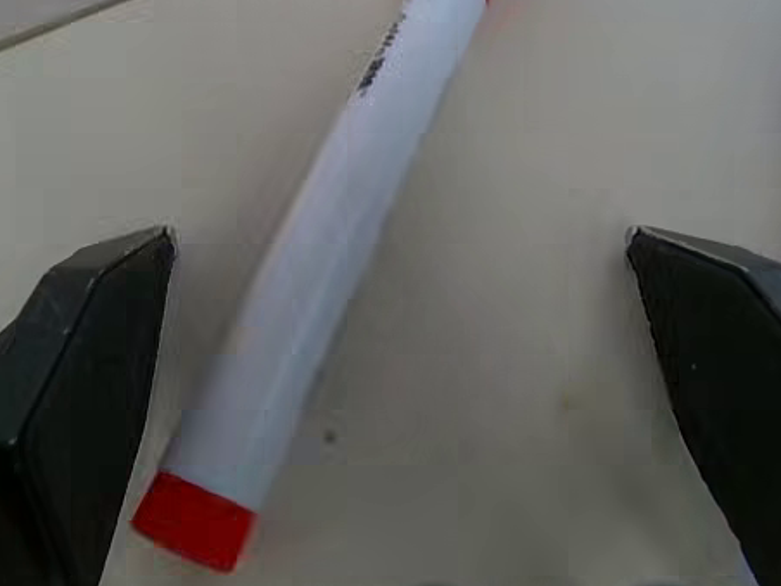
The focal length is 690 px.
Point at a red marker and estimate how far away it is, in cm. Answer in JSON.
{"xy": [227, 453], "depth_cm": 8.4}
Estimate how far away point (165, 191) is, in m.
0.110
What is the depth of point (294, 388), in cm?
8.9
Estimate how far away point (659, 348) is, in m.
0.090
